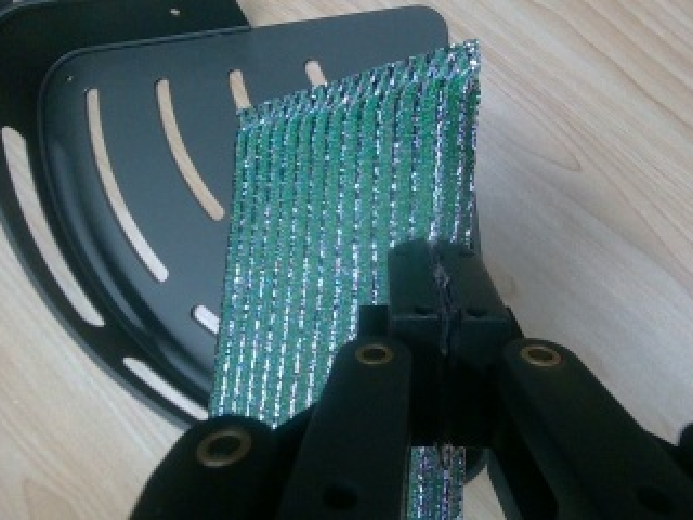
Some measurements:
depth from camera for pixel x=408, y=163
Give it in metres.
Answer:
0.122
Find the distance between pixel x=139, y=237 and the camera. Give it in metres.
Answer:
0.243
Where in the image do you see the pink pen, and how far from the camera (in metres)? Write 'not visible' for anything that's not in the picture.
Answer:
not visible
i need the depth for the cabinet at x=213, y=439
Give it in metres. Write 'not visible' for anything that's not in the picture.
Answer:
not visible
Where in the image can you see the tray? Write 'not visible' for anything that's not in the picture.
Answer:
x=120, y=139
